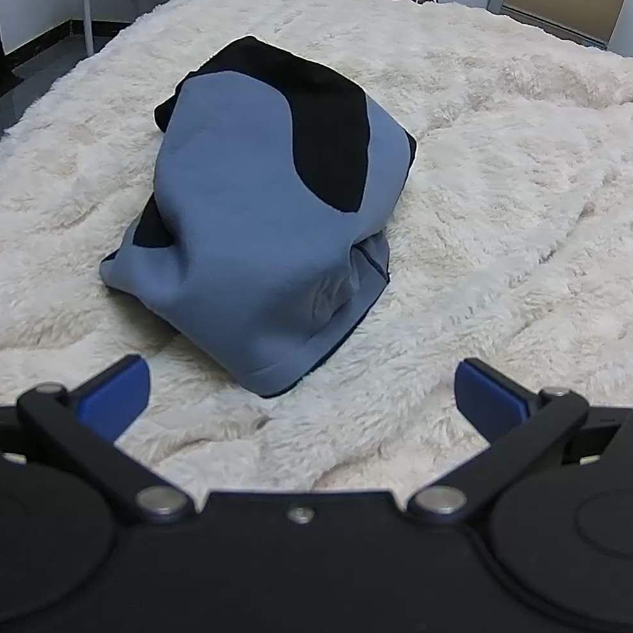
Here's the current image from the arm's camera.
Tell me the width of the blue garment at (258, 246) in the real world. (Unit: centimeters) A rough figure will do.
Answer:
22 centimeters.
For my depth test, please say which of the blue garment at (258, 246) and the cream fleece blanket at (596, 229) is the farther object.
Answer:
The cream fleece blanket.
